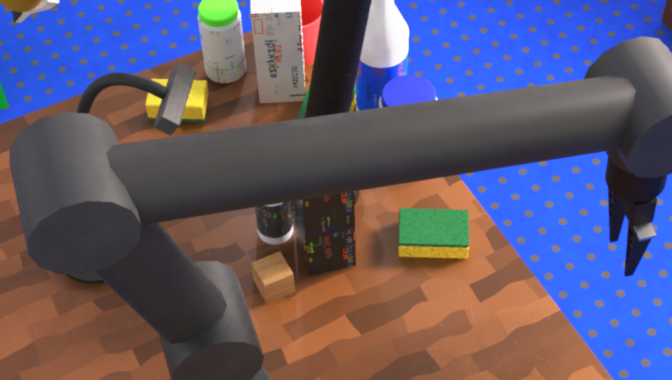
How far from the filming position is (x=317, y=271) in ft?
5.780

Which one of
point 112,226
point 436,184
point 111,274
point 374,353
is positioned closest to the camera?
point 112,226

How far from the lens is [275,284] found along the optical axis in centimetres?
171.6

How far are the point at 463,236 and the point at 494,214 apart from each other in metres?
1.153

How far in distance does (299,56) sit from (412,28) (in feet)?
4.698

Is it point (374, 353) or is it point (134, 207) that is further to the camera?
point (374, 353)

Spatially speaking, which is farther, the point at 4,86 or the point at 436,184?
the point at 4,86

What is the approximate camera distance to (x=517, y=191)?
2944 mm

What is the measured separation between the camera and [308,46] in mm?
1993

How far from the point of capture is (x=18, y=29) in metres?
3.323

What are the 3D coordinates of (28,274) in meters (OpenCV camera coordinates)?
(-0.430, 0.118, 1.781)

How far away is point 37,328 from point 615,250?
4.956ft

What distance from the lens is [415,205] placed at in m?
1.842

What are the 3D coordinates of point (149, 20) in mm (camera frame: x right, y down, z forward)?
(-489, -446, 3334)

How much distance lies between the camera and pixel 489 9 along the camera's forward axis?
3331 millimetres

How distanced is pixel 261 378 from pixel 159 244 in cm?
37.5

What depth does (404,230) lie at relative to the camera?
5.816ft
